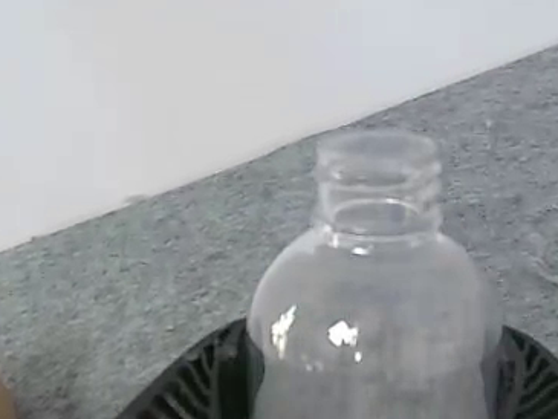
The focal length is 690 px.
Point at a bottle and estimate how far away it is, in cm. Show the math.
Position in the image: (373, 331)
Edge pixels: (251, 350), (496, 350)
Apparent span = 496 - 251 = 245 px
Real span ≈ 4.3 cm
Depth = focal length · real span / apparent span = 690 · 4.3 / 245 = 12.1 cm
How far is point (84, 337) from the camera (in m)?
0.37
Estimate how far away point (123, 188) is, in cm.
47.3
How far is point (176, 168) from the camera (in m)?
0.48
